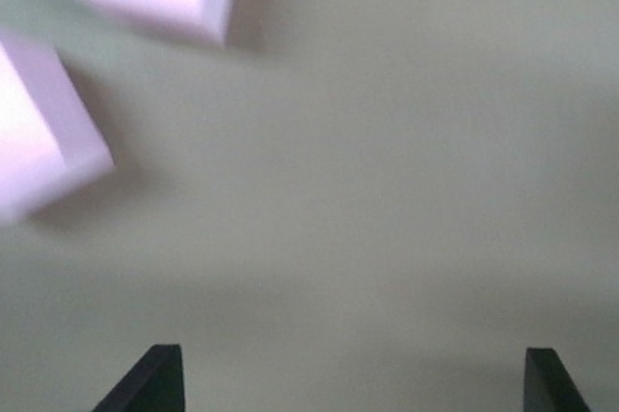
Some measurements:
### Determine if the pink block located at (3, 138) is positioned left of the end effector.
yes

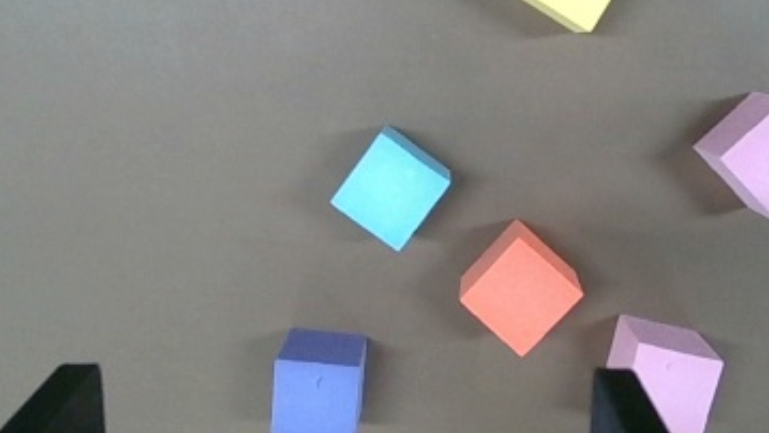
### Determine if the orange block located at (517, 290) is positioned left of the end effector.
no

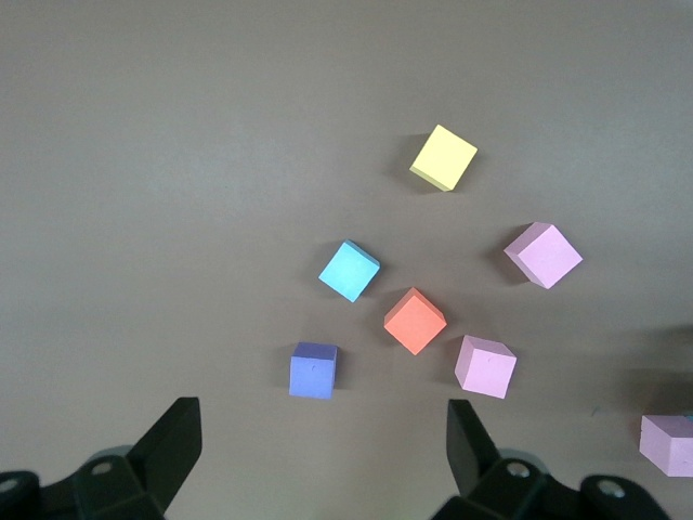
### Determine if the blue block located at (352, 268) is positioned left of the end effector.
no

